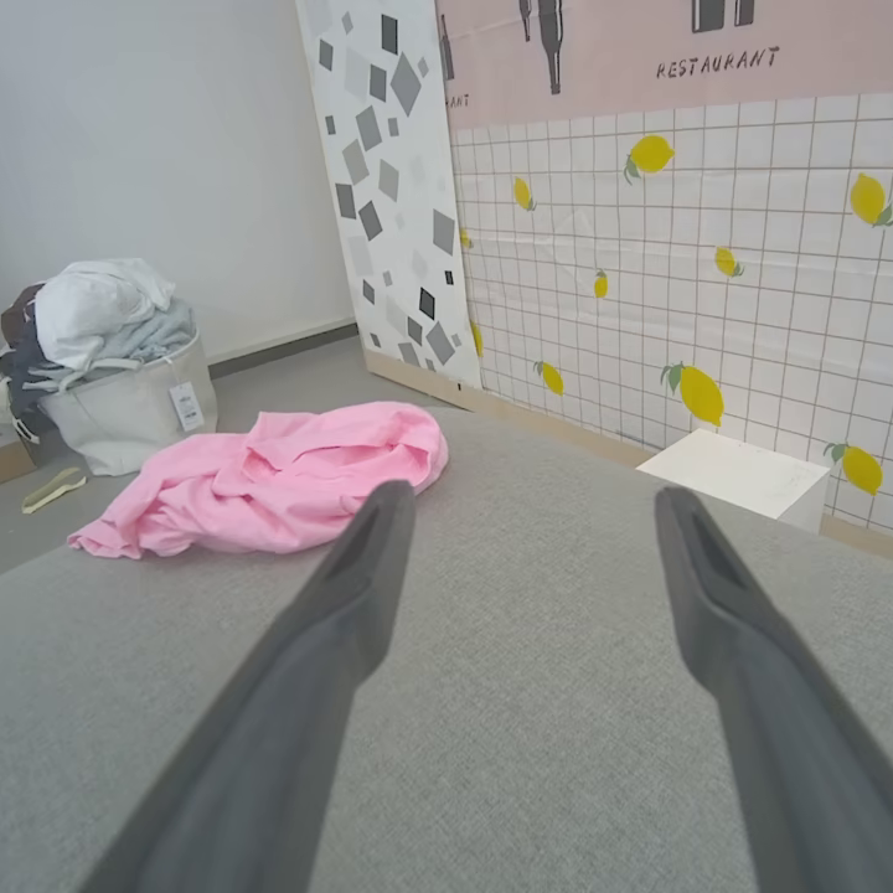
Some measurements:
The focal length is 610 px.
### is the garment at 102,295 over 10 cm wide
yes

